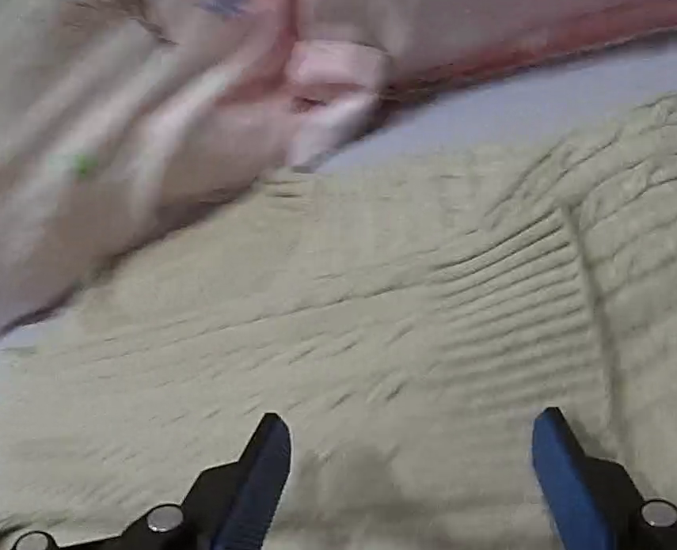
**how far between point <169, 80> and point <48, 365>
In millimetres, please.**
222 millimeters.

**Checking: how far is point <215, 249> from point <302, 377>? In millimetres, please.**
110 millimeters.

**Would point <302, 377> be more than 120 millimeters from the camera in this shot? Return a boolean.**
True

